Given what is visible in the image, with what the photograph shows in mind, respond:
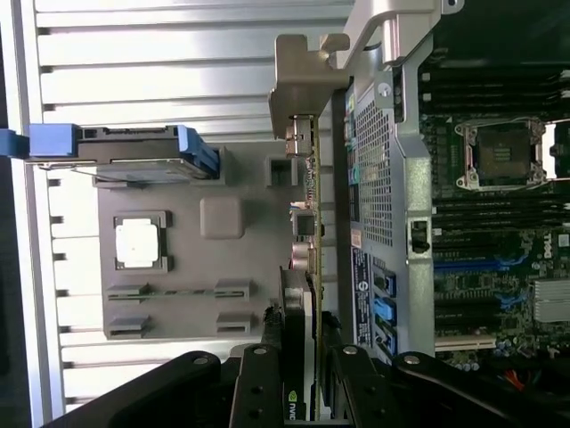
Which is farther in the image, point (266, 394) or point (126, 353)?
point (126, 353)

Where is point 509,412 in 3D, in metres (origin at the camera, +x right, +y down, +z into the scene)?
(0.049, 0.042, 0.076)

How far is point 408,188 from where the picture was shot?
217 millimetres

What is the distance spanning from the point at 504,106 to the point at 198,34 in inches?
13.18

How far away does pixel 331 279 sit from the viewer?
0.386m

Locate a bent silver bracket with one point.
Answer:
(297, 86)

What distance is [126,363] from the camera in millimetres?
385

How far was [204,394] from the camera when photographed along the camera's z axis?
95 millimetres

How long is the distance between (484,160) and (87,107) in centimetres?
42.9

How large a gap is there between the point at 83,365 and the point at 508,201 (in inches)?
19.54

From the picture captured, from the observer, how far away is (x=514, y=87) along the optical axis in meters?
0.365

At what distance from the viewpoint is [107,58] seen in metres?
0.374

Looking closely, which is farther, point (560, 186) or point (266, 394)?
point (560, 186)

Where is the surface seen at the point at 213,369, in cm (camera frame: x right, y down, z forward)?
(-1.9, 4.2, 9.6)

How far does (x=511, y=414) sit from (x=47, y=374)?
1.506 feet

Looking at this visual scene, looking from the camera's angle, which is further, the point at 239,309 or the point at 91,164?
the point at 239,309

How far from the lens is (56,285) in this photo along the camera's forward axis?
14.96 inches

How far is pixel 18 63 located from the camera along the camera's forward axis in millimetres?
369
